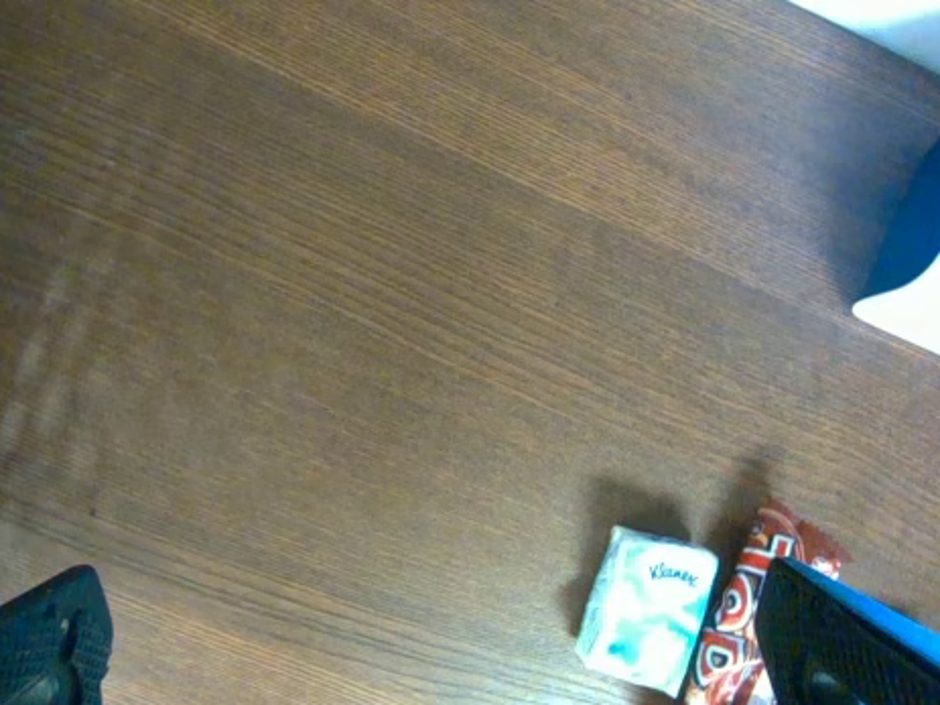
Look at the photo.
Question: How far must the end effector move forward until its tips are level with the red-orange packet?
Answer: Approximately 160 mm.

Question: what's the side-to-side gap from the fingers to the red-orange packet
Answer: 147 mm to the right.

